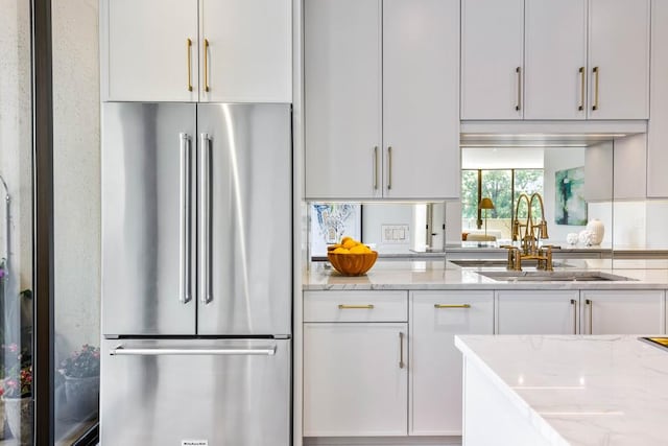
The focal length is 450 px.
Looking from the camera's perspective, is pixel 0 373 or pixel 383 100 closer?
pixel 0 373

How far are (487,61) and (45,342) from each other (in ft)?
8.40

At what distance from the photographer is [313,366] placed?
7.30 feet

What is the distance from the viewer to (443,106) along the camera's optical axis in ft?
8.07

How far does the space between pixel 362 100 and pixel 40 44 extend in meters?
1.51

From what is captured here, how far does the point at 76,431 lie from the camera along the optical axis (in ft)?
7.36

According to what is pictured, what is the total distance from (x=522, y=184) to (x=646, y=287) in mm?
895

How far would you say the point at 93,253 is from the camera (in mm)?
2369

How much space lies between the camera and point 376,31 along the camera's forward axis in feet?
8.00

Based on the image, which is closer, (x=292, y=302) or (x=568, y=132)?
(x=292, y=302)

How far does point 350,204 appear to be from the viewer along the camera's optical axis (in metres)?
2.76

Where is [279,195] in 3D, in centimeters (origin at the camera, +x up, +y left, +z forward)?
(12, 25, 204)

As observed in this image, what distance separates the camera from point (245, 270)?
203 cm

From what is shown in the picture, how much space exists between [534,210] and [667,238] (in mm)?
888

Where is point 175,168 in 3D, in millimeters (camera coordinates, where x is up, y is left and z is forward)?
(245, 714, 2027)

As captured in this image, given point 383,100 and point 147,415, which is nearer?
point 147,415

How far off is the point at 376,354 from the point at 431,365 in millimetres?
281

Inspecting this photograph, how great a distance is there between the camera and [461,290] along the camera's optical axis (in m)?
2.24

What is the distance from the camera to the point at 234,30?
208 cm

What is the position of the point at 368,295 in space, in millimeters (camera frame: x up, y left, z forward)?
(-358, -174, 2230)

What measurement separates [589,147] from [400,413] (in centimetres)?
198
